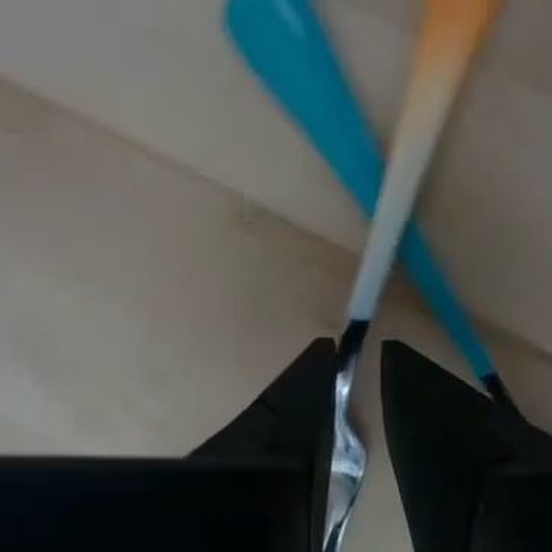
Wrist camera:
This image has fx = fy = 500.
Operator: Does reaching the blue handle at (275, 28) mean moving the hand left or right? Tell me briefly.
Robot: Left, as far as I can tell.
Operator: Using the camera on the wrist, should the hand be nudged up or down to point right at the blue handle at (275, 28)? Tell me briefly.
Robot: Up from the camera's view.
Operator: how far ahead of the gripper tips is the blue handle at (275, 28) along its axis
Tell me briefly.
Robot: Roughly 0.021 m.
